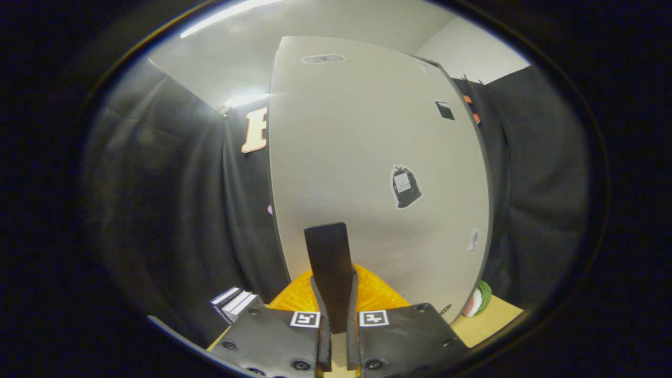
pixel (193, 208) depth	22 in
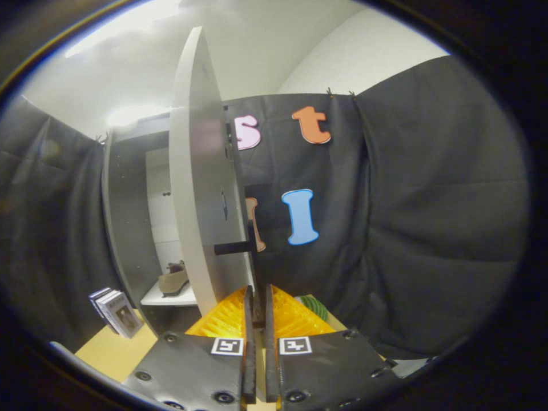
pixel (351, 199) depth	32 in
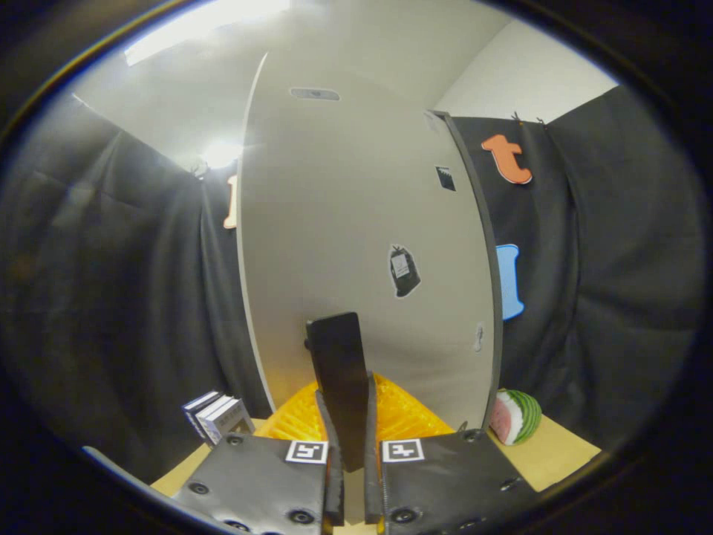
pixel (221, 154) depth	35 in
